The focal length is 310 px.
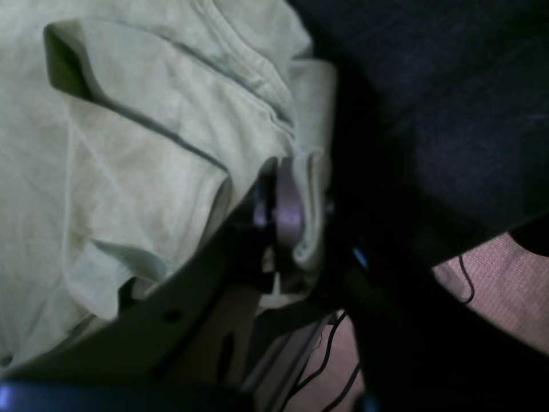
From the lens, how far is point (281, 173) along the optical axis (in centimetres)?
9.7

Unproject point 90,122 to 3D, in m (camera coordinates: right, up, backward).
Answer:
(-0.097, 0.044, -0.175)

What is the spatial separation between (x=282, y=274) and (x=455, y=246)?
7.3cm

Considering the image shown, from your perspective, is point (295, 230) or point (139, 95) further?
point (139, 95)

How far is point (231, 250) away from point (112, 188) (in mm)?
132

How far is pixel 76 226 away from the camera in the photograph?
202 millimetres

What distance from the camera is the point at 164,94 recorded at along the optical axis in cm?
15.0

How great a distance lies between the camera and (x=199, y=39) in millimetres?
134

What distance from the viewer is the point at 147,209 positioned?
17.2 centimetres

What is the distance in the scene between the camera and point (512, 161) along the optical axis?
0.10 m

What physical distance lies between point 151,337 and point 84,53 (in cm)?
17.0

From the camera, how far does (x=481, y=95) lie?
0.324 ft

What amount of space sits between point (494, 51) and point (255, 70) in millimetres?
83

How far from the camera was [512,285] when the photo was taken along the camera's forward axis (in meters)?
0.75

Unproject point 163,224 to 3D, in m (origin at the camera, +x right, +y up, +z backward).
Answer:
(-0.057, -0.010, -0.169)

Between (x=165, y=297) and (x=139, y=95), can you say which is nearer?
(x=165, y=297)

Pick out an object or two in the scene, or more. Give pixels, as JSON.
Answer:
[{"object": "shirt", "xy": [51, 172]}]

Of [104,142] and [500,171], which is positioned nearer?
[500,171]
